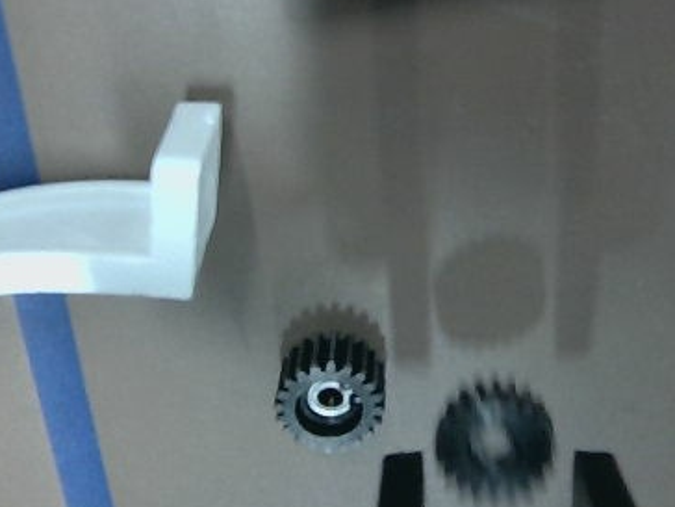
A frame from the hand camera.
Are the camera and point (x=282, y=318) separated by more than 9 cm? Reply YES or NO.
YES
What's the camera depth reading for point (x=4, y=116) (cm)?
about 16.3 cm
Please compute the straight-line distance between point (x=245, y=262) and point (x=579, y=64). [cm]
about 7.6 cm
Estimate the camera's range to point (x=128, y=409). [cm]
about 19.3 cm
